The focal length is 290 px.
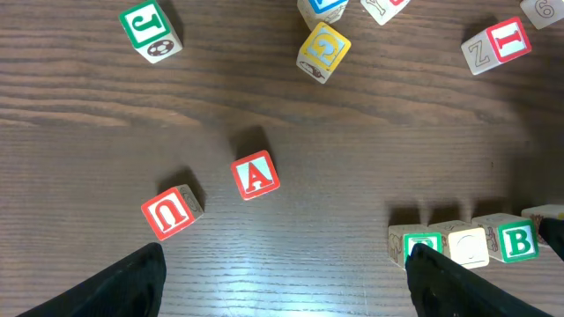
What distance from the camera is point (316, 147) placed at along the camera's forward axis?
24.6 cm

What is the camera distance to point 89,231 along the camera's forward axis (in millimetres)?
236

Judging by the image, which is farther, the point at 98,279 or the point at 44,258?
the point at 44,258

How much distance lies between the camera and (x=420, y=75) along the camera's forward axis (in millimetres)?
252

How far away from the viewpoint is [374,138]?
0.249 metres

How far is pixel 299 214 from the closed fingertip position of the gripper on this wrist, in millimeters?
150

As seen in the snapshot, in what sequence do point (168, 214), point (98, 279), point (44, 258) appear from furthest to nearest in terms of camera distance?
1. point (44, 258)
2. point (168, 214)
3. point (98, 279)

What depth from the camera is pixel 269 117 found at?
0.245m

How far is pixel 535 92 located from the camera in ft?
0.841

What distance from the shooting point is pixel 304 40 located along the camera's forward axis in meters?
0.248

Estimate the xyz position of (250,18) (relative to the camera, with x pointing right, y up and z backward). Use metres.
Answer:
(-0.029, 0.121, -0.246)

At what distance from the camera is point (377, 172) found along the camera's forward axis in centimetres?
24.8

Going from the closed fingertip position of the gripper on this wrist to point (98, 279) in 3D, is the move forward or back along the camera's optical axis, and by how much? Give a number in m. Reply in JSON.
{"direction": "back", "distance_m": 0.028}

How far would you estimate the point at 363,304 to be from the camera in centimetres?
24.5

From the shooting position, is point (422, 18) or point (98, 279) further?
point (422, 18)

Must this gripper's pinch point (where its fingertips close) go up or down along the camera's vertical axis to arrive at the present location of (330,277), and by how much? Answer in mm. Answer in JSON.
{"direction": "down", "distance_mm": 68}

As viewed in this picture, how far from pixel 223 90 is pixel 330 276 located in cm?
18.4

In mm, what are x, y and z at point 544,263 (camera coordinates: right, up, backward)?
(232, -94, -253)

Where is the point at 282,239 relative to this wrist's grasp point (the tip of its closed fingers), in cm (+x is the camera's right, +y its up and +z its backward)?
(0.0, -3.4, -14.8)

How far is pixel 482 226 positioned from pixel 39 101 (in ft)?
1.229

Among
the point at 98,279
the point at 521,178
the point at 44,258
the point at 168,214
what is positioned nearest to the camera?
the point at 98,279

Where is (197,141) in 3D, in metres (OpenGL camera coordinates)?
(-0.073, 0.015, -0.242)

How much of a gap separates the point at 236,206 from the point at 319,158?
8.2 cm

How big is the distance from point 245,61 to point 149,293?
0.667 feet

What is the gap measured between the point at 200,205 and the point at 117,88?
12.1 cm

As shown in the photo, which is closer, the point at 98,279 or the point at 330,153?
the point at 98,279

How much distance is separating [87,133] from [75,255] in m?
0.102
